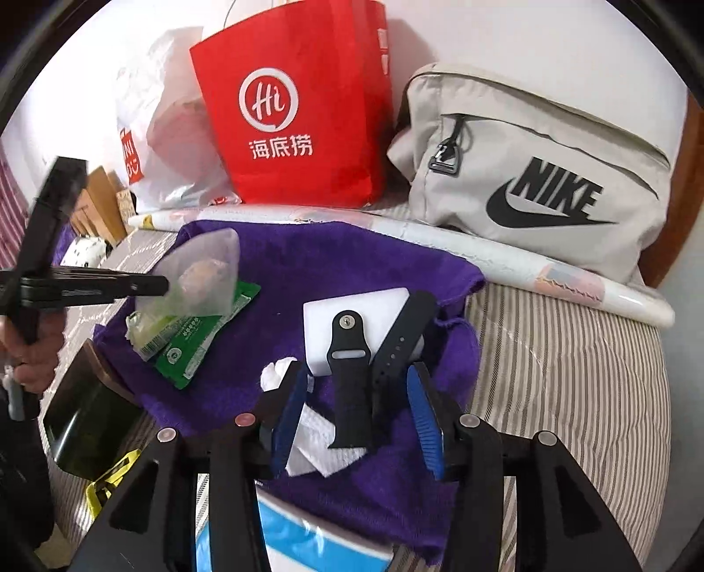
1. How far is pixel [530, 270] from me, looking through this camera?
8.3 inches
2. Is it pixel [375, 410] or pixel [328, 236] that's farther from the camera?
pixel [328, 236]
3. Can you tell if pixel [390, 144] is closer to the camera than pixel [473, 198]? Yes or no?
no
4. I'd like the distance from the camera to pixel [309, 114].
9.5 inches
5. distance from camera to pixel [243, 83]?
8.7 inches
